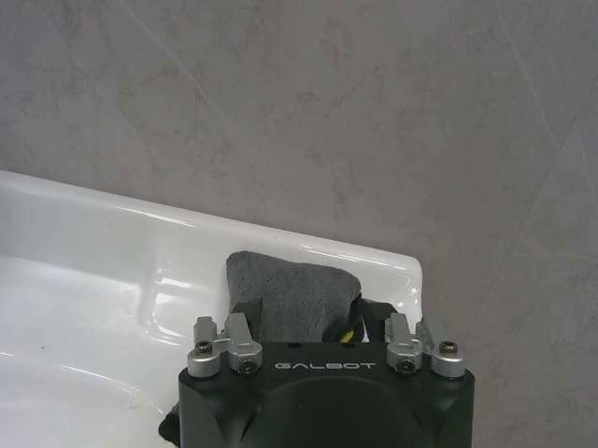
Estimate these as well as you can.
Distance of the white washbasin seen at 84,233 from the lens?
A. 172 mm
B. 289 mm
B
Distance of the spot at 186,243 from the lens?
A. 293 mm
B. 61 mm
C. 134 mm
A
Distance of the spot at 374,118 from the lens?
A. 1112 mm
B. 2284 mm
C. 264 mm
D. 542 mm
C
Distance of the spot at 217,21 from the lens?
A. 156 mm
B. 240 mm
B
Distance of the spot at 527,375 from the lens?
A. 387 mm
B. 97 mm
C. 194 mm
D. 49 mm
A
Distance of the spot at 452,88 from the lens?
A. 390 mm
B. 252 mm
B
